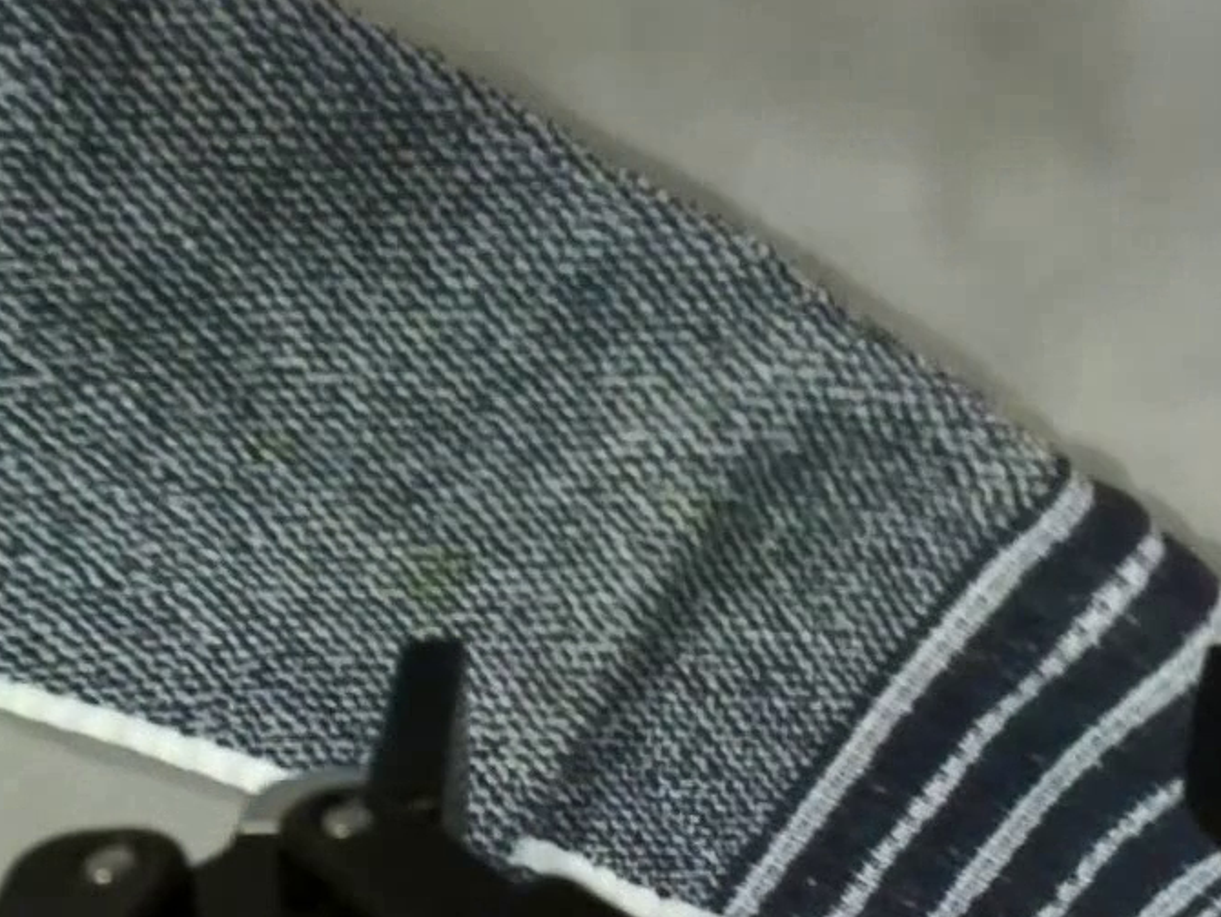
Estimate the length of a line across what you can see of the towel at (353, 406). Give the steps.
Actual size ≈ 15.2 cm
Edges: (215, 777), (475, 80)
Size in pixels = sqrt((475 - 215)^2 + (777 - 80)^2) = 744 px
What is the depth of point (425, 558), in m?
0.264
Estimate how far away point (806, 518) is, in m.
0.266
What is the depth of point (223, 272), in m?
0.246
